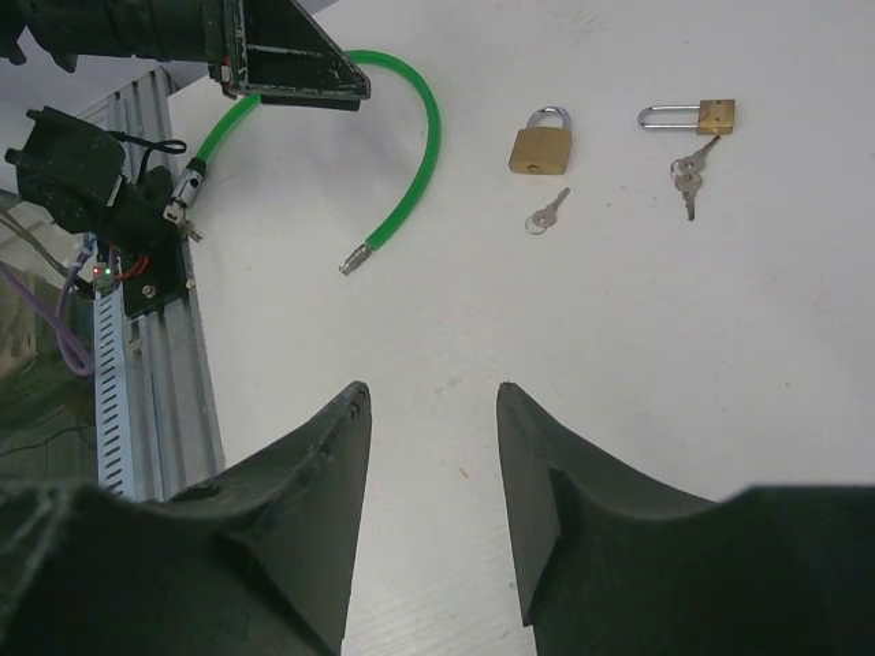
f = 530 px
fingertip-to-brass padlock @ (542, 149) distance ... 0.365 m
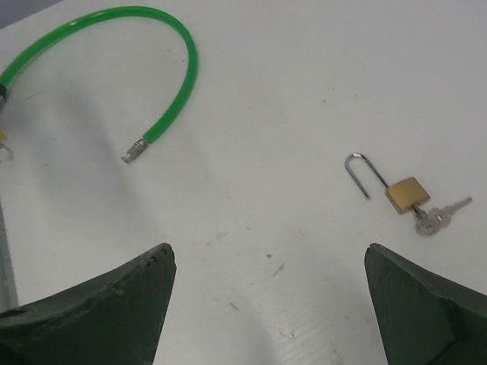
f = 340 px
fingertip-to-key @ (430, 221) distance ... 0.199 m
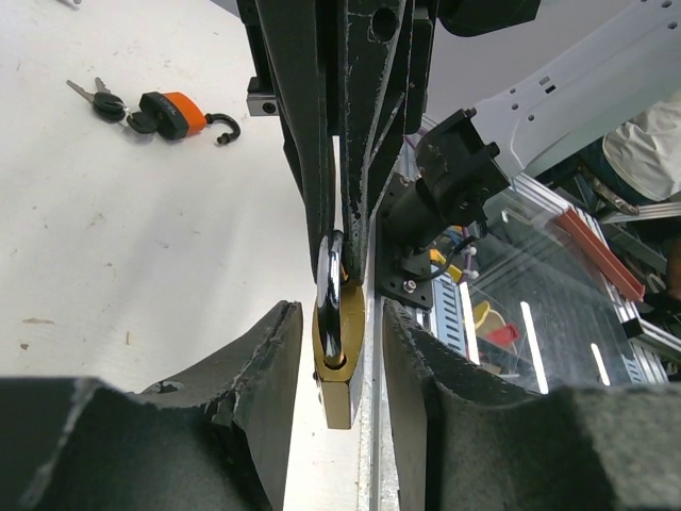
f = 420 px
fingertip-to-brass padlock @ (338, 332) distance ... 0.035 m
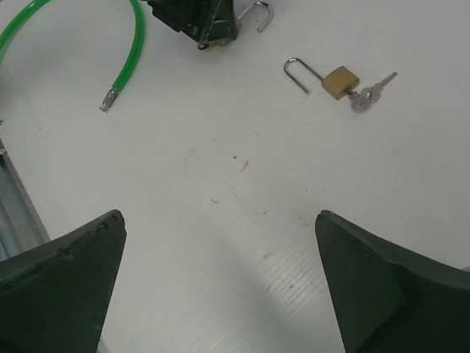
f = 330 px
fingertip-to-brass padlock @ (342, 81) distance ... 0.261 m
